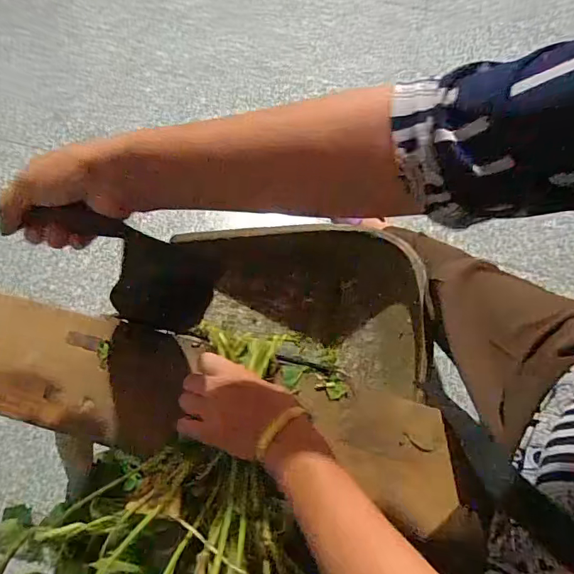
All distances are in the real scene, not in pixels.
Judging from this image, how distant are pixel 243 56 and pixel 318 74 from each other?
230 mm

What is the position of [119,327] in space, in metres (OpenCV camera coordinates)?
(-0.190, 0.046, 0.487)

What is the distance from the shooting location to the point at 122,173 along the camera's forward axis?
302 mm

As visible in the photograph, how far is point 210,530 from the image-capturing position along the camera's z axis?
38.2 cm

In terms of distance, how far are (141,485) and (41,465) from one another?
611 millimetres

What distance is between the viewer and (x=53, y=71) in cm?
122.9

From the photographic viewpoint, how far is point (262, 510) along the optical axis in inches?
15.04

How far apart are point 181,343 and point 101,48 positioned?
1.191 m

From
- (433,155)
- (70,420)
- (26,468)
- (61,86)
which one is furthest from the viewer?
(61,86)

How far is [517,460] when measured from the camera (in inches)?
17.16

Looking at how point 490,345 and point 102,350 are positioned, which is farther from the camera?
point 490,345

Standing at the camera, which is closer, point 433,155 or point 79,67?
point 433,155

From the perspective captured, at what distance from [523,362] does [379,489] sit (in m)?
0.214

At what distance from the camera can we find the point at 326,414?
18.76 inches

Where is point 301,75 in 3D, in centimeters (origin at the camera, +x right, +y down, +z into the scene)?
(3.7, -61.2, 129.9)

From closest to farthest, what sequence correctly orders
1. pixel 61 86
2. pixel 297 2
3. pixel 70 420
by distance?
pixel 70 420 < pixel 61 86 < pixel 297 2

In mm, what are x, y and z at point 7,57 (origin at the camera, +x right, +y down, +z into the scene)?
(-845, -691, 1263)

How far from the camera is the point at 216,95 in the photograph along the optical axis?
126.1 cm

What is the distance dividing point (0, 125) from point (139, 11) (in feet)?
1.821

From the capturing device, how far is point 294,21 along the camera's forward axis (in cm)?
138.2

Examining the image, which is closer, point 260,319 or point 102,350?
point 102,350

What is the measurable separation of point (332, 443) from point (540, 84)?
1.185 feet

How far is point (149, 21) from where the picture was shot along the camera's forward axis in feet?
4.400
